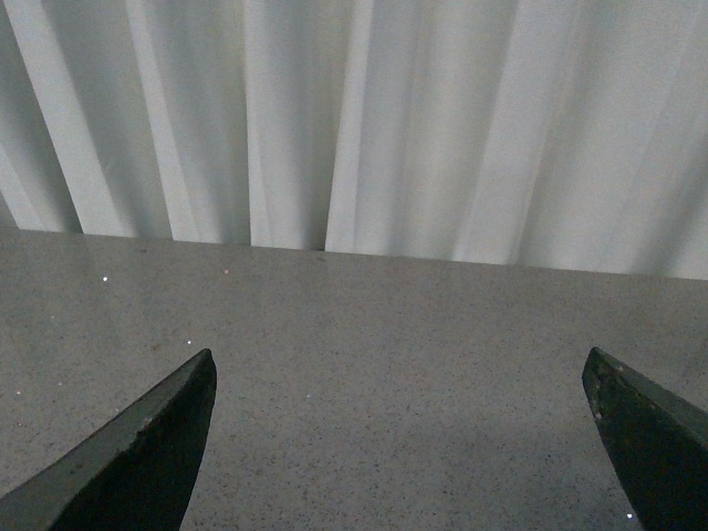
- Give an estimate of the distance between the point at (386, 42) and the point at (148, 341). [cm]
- Around 45.4 centimeters.
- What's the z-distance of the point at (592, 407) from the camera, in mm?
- Around 97 millimeters.
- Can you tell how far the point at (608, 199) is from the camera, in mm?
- Around 606 millimeters.
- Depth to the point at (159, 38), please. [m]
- Around 0.539 meters.
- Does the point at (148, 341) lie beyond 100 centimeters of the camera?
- No.
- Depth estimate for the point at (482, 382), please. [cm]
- Around 47.0 centimeters.
